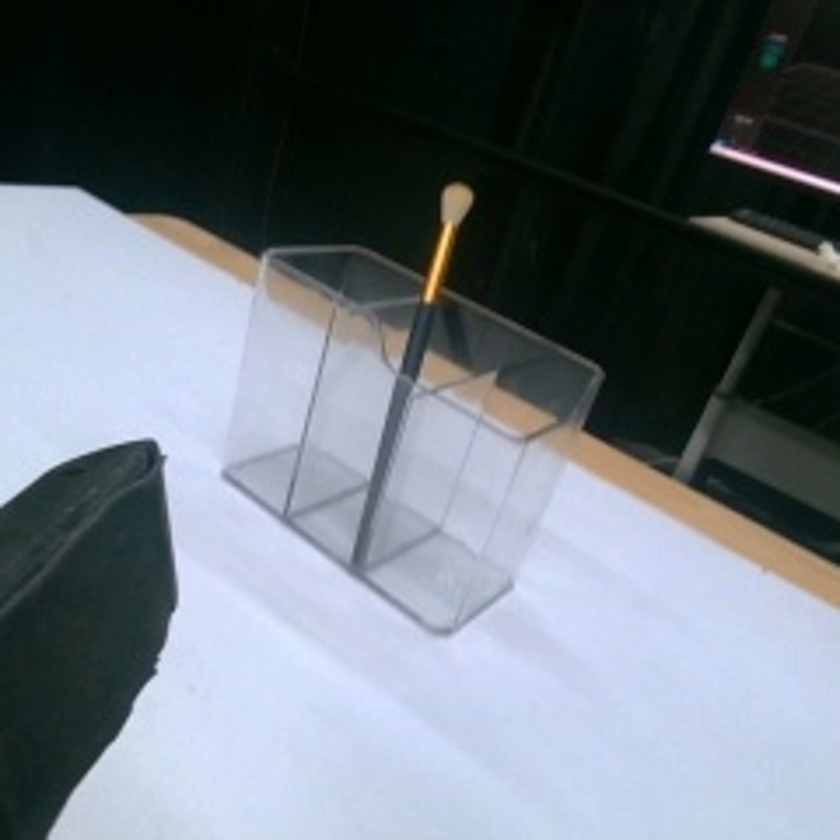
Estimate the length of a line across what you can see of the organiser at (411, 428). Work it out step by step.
Actual size ~ 11.9 cm
Opposite edges: (322, 551), (452, 291)
Size in pixels = sqrt((452 - 322)**2 + (551 - 291)**2) = 291 px
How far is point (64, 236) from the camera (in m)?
0.530
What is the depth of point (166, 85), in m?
1.418
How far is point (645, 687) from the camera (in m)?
0.294
